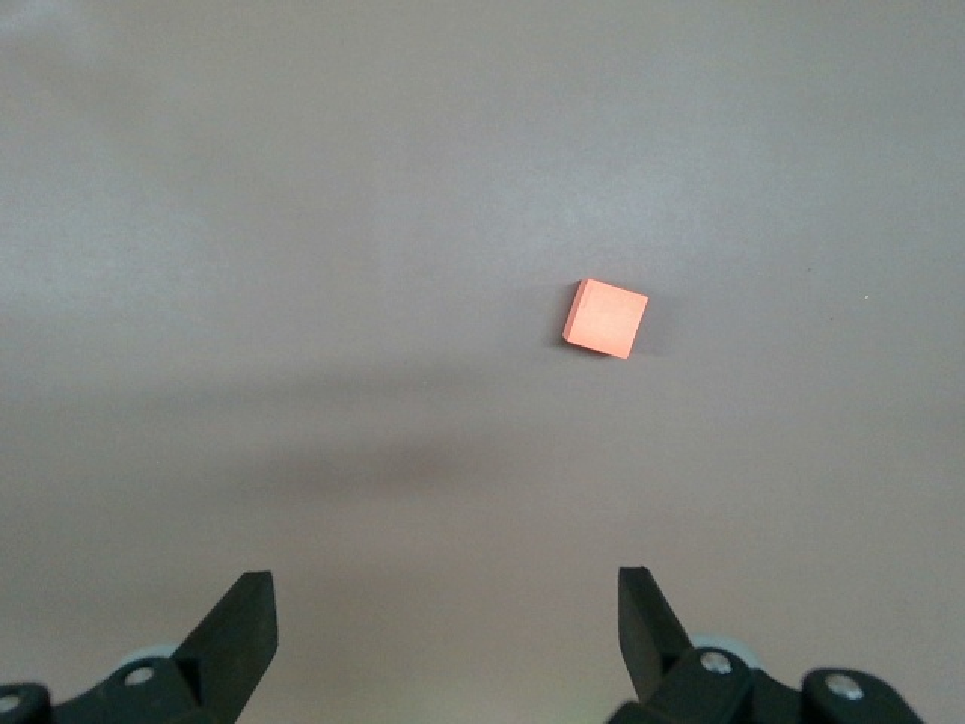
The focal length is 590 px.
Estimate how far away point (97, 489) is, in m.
0.653
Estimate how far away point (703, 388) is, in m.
0.610
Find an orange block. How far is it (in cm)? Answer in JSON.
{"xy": [605, 312], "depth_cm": 56.0}
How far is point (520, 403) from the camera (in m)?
0.620
